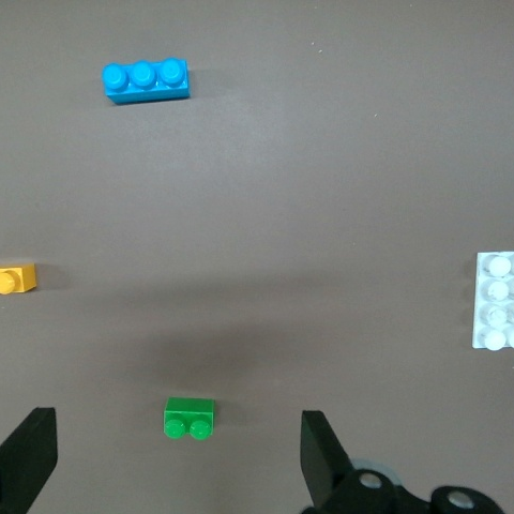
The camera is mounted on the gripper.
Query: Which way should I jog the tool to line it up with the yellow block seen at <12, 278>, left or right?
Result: Left
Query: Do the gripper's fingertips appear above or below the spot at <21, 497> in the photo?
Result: Above
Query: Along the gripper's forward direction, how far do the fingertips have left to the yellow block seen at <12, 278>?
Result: Roughly 0.329 meters
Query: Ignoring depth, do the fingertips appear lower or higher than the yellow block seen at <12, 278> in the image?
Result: Lower
